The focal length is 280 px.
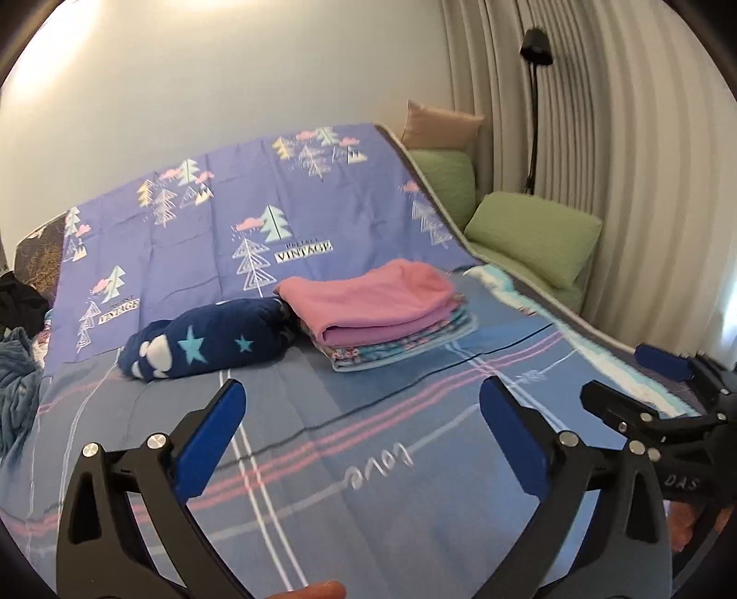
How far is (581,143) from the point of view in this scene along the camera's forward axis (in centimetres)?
70.1

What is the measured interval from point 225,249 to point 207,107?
0.735 meters

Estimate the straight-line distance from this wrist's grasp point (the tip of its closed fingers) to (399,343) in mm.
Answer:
222

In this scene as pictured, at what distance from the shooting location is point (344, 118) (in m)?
1.100

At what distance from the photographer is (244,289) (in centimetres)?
65.6

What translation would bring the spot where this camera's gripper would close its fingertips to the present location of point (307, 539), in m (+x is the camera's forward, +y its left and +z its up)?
(0.029, 0.045, -0.152)

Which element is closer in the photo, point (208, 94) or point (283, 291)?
point (283, 291)

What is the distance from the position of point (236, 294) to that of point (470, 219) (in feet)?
3.325

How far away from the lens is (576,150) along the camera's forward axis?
74.0cm

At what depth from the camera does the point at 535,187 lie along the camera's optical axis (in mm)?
1002

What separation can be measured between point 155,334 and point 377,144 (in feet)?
3.493

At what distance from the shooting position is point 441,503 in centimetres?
18.4

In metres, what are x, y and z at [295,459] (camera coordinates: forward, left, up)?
(0.231, 0.066, -0.150)

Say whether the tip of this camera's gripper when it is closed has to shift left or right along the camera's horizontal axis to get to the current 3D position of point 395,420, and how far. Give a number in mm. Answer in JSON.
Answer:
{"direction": "right", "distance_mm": 31}

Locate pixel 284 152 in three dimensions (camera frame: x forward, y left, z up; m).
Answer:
(0.970, 0.316, 0.574)

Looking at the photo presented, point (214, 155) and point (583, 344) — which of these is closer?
point (583, 344)

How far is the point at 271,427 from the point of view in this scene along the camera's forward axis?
0.876 feet

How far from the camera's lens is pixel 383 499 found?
194mm

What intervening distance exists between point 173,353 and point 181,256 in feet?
1.520

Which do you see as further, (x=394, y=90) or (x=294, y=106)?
(x=394, y=90)

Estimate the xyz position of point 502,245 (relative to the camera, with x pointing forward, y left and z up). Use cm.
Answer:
(94.8, -50.4, 20.2)

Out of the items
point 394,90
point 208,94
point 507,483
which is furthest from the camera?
point 394,90

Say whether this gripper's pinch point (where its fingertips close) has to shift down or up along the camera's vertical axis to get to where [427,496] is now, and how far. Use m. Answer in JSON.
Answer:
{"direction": "down", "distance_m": 0.129}

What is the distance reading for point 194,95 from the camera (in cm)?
80.3

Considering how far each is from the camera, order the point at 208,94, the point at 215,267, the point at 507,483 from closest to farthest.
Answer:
the point at 507,483
the point at 215,267
the point at 208,94

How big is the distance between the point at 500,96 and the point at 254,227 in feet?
3.947

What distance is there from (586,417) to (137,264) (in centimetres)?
111.5
